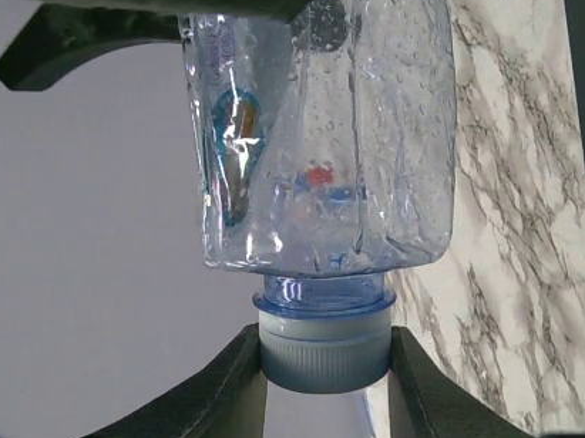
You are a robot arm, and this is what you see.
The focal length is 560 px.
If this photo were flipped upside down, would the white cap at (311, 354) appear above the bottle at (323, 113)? yes
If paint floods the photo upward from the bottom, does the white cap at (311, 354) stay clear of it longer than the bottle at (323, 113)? no
